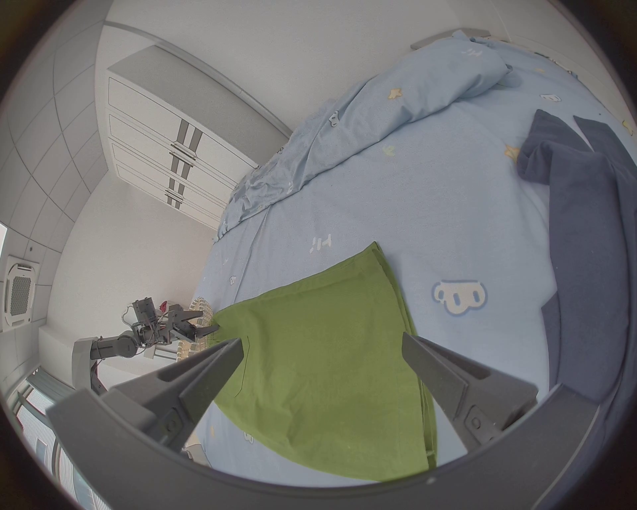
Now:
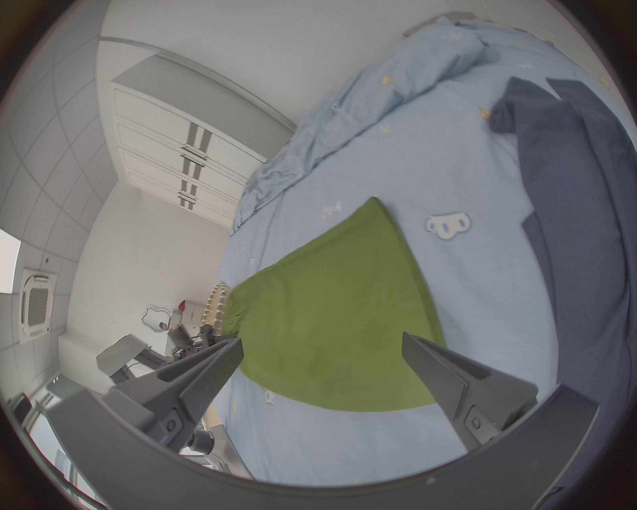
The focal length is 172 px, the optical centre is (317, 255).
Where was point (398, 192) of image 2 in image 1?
[403, 239]
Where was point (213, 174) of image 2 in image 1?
[201, 174]
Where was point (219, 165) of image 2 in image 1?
[208, 166]
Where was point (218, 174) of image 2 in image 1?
[207, 176]
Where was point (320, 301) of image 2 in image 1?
[302, 359]
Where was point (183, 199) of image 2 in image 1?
[170, 198]
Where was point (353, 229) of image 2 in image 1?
[345, 280]
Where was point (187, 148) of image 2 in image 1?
[177, 146]
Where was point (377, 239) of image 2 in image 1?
[373, 299]
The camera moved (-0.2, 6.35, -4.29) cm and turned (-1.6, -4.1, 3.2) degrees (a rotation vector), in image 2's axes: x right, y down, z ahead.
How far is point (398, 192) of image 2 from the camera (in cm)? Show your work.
Match in image 1: (403, 239)
Lens distortion: too large to triangulate
Depth ~ 23.8 cm
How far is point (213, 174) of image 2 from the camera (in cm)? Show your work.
Match in image 1: (201, 174)
Lens distortion: too large to triangulate
Depth ~ 135.2 cm
